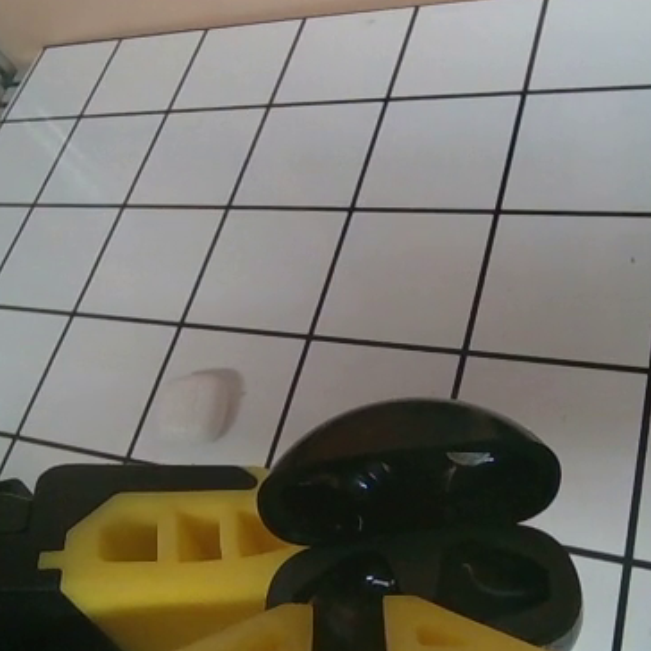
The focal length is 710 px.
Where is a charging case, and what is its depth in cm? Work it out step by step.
Position in the image: (451, 483)
Edges: (269, 588), (547, 505)
Size in the image = √((547 - 269)² + (588 - 505)²) = 290 px
Real size ≈ 4.7 cm
Distance from the camera = focal length × real size / size in the image = 710 × 4.7 / 290 = 11.5 cm
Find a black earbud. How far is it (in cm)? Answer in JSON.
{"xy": [351, 621], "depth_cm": 9.3}
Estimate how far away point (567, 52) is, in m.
0.480
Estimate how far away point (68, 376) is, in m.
0.502
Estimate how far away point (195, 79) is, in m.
0.608
